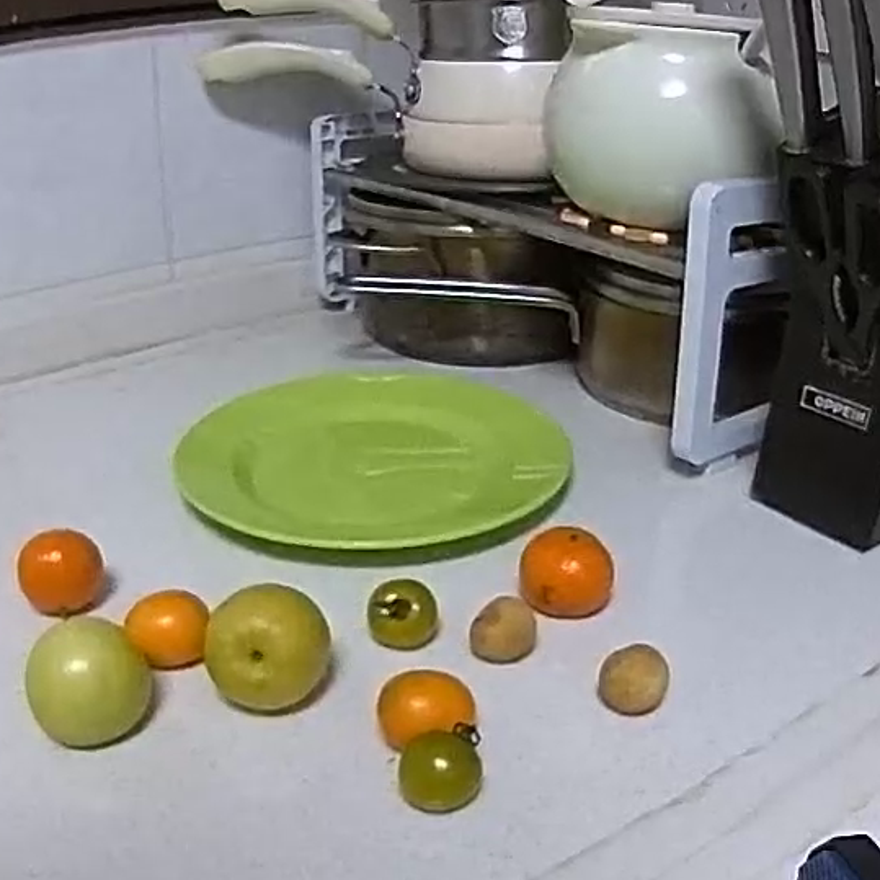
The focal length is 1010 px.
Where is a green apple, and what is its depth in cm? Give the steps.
Pixel: (268, 637)
Opposite edges: (261, 710), (275, 585)
Size in the image = √((275 − 261)² + (710 − 585)²) = 126 px
Physical size ≈ 4.8 cm
Distance = focal length × physical size / size in the image = 1010 × 4.8 / 126 = 38.5 cm
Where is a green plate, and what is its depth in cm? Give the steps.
Pixel: (324, 459)
Opposite edges: (175, 462), (570, 462)
Size in the image = 570 − 175 = 395 px
Physical size ≈ 21.7 cm
Distance = focal length × physical size / size in the image = 1010 × 21.7 / 395 = 55.5 cm
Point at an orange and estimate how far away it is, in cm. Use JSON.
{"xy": [568, 570], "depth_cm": 43.1}
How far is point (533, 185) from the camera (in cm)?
64.0
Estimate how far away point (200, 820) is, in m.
0.342
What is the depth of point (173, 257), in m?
0.774
